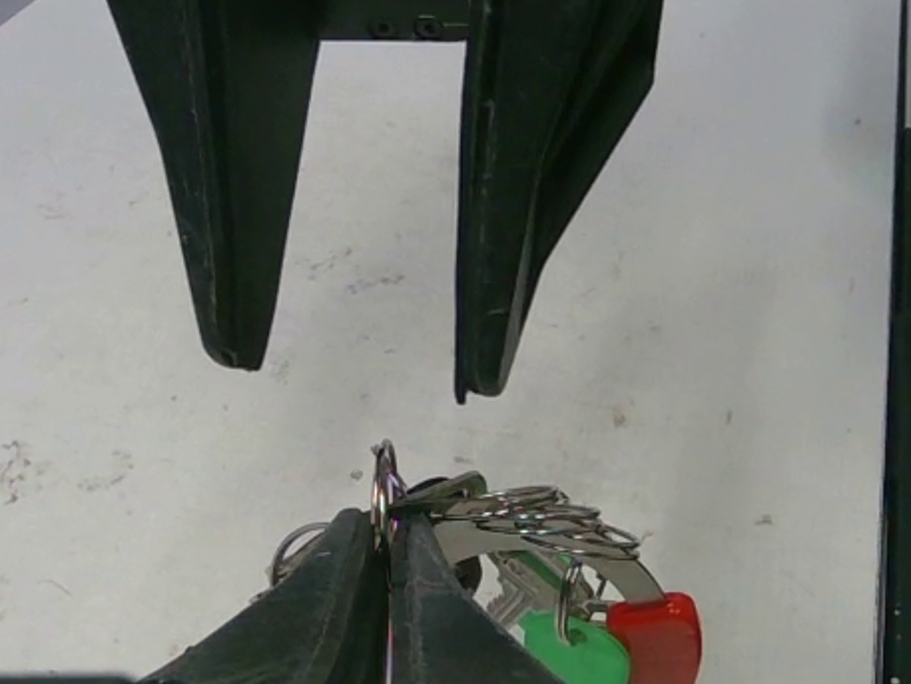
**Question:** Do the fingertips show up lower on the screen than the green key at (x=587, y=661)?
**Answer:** No.

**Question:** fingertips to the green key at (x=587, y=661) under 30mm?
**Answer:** No.

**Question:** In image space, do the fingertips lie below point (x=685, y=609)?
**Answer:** No.

